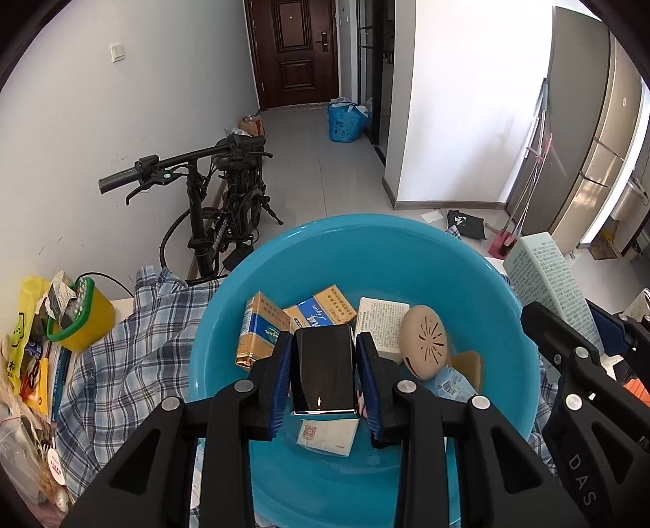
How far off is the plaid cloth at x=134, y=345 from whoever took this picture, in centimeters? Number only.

29

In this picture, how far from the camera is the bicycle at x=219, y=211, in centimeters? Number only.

90

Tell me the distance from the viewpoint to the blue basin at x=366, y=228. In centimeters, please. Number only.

30

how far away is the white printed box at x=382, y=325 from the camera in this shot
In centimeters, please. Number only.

25

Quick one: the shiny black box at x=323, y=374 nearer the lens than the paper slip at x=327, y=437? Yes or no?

Yes

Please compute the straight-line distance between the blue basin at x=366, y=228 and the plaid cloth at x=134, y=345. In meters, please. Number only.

0.38

